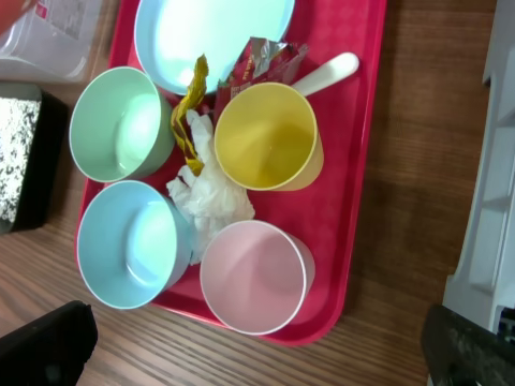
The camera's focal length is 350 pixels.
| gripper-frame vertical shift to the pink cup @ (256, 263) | down: 0.113m |
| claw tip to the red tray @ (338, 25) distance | 0.304m |
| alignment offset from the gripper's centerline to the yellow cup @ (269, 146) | right: 0.012m, down: 0.020m |
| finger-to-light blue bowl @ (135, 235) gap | 0.309m |
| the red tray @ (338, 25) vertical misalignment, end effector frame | up: 0.079m |
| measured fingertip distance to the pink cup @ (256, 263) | 0.213m |
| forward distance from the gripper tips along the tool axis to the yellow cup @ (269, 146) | 0.227m |
